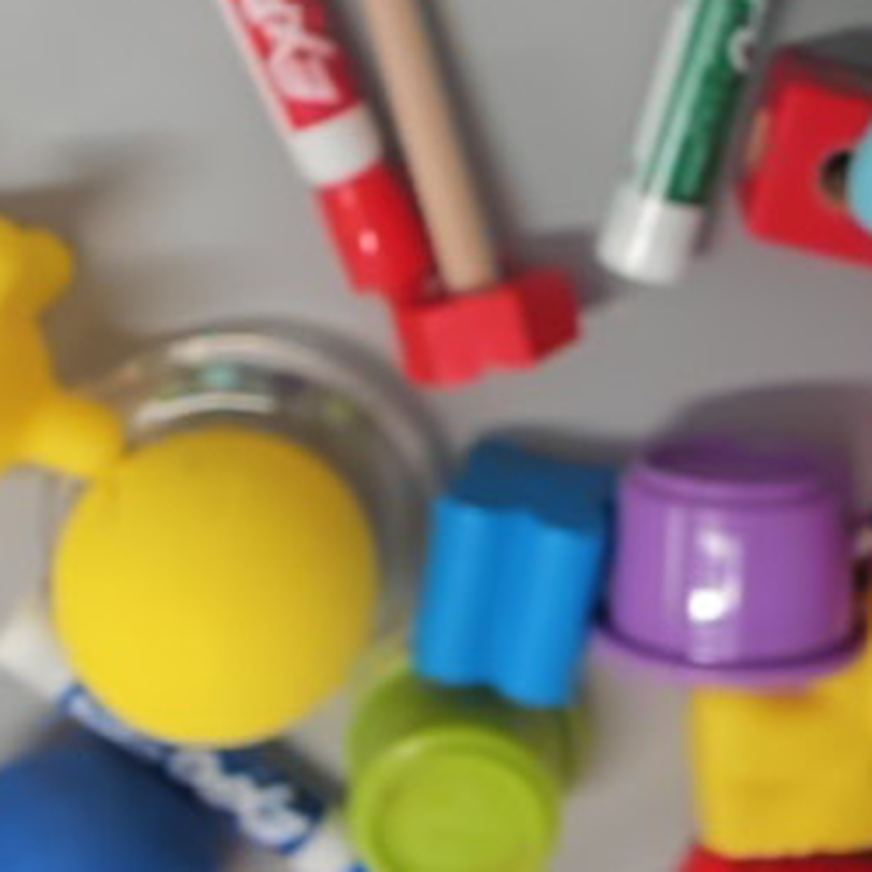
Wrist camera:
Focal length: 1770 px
To carry something from the yellow ball over to the lime cup at (453, 789), which direction in the camera image does the arm travel, left or right? right
If we keep only the pixel columns to the left of the blue block at (516, 572)'s center, is the yellow ball's center kept? yes
To get the purple cup at (733, 555) centred in the shot as soon as possible, should the camera turn left or right? right
Shifting the purple cup at (733, 555) which way, right or left in the camera view, would widen the horizontal gap between it and the lime cup at (453, 789)? right
